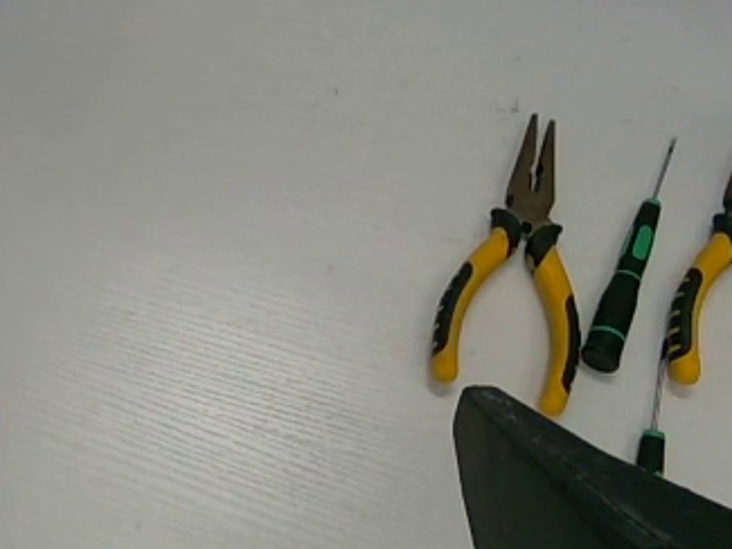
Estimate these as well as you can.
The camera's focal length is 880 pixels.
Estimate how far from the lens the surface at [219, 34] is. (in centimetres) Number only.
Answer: 47.6
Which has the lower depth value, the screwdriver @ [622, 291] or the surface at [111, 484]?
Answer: surface at [111, 484]
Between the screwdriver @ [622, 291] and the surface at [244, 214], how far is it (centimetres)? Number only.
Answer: 18.1
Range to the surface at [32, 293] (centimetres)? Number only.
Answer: 39.0
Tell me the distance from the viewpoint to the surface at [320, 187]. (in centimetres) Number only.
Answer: 44.0
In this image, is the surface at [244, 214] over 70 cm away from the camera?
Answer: No
